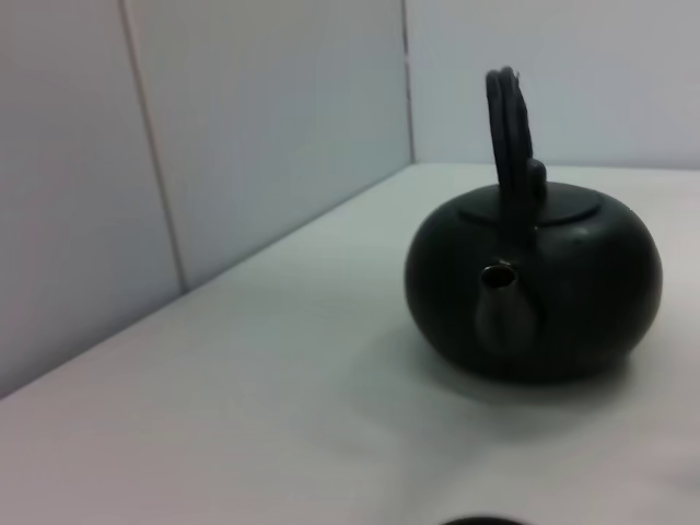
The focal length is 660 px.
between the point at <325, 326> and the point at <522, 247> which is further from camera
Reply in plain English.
The farther one is the point at <325, 326>.
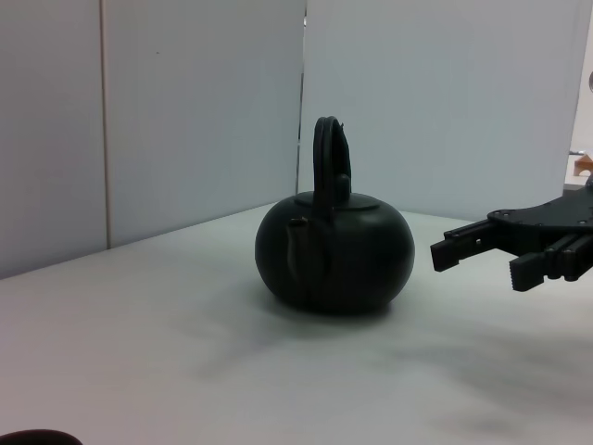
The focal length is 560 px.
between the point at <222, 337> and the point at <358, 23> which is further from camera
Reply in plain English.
The farther one is the point at <358, 23>.
